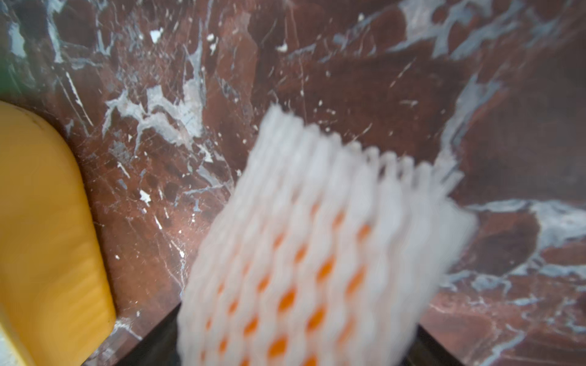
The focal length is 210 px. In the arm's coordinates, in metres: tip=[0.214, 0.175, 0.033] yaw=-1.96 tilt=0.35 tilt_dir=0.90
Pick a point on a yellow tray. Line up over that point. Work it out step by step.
Yellow tray: at (58, 315)
Where the gripper would land: (303, 261)
Offset right in the image ≈ -0.174 m
Offset up in the image ≈ -0.061 m
Image right, in the arm's axes = (cos(yaw), sin(yaw)) = (cos(-1.96), sin(-1.96)) = (-0.379, -0.925)
Image up, in the arm's axes = (-sin(yaw), cos(yaw)) = (0.925, -0.379)
Move = offset right × image right + offset up × image up = -0.174 × (-0.379, -0.925) + (-0.061) × (0.925, -0.379) = (0.010, 0.184) m
Goal = tip + move = (0.214, 0.175) + (0.010, 0.184) = (0.224, 0.359) m
Length of the move = √(0.010² + 0.184²) = 0.184 m
Lined up before the move (within 0.02 m)? 0.184 ≥ 0.02, so no
